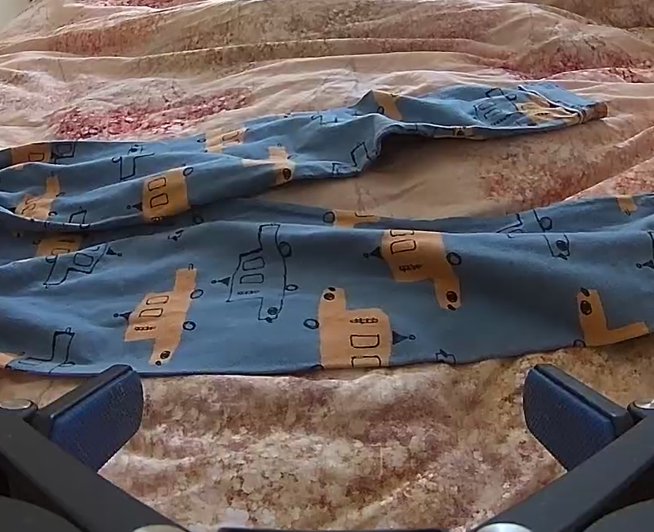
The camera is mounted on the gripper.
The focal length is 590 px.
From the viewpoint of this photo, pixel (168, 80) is 29.1 in away.
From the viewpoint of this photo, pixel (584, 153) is 17.9 in away.
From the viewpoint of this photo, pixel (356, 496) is 10.5 in away.
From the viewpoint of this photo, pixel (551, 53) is 25.9 in away.
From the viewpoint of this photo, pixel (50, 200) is 19.6 in away.
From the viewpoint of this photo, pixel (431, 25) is 28.2 in away.
